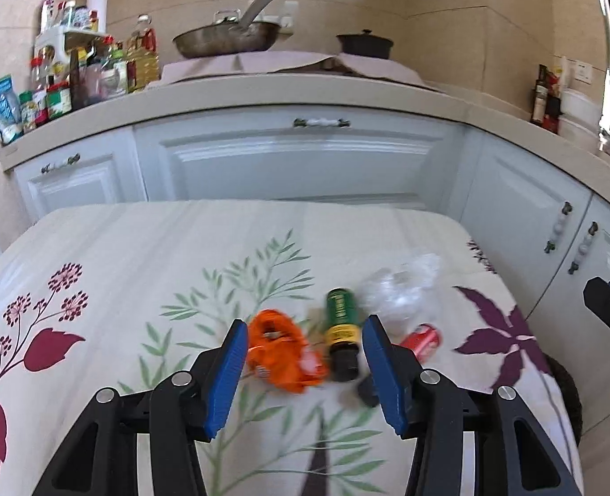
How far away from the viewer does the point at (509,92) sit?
599 millimetres

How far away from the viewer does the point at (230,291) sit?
231 millimetres

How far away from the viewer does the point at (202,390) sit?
72 millimetres

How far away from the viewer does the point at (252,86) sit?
441 millimetres

